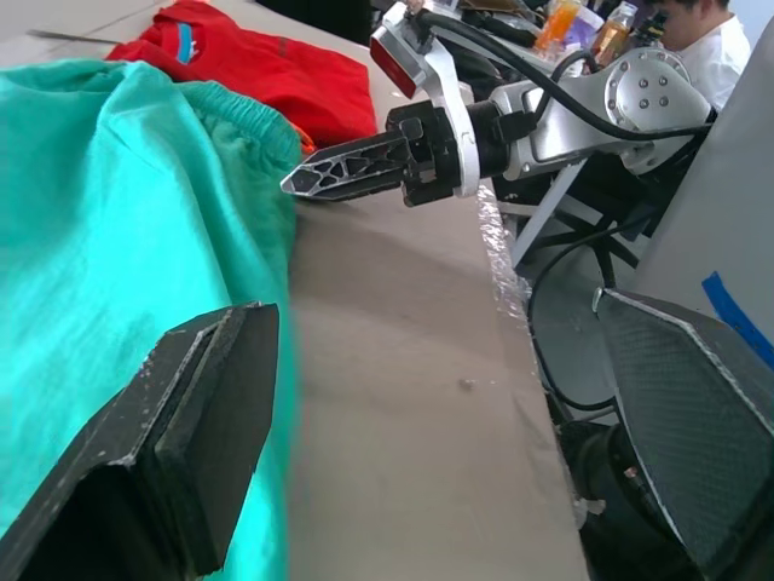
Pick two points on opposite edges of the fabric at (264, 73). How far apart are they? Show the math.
Actual size ~ 21.2 cm
Endpoints: (153, 26), (374, 119)
Size in the image = sqrt((374 - 153)**2 + (119 - 26)**2) = 240 px
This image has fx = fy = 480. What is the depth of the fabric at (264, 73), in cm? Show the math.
Distance = focal length * actual size / size in the image = 480 * 21.2 / 240 = 42.4 cm
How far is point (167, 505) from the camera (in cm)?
5.9
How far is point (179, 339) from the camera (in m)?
0.07
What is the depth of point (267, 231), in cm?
25.3
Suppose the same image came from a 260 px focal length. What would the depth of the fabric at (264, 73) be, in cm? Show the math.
Distance = focal length * actual size / size in the image = 260 * 21.2 / 240 = 23.0 cm
